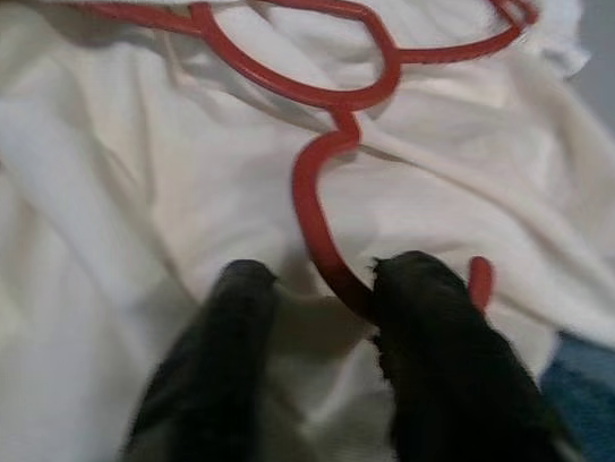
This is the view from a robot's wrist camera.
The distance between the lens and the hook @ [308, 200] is 12 centimetres.
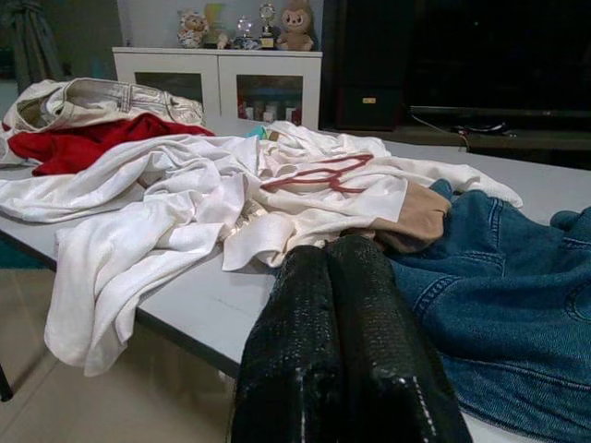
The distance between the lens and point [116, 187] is 47 centimetres.
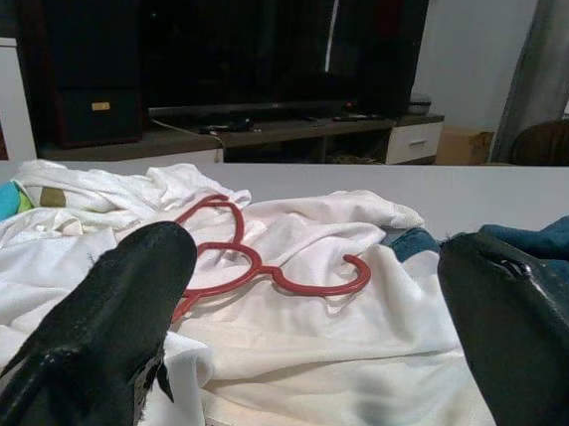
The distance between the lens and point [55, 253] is 23 centimetres.
